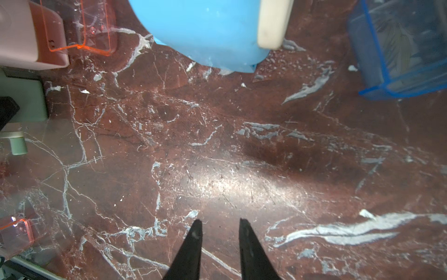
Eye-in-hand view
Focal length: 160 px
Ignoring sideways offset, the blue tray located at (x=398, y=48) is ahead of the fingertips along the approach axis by 4.9 cm.
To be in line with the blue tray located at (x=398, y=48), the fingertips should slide 11.1 cm to the right.
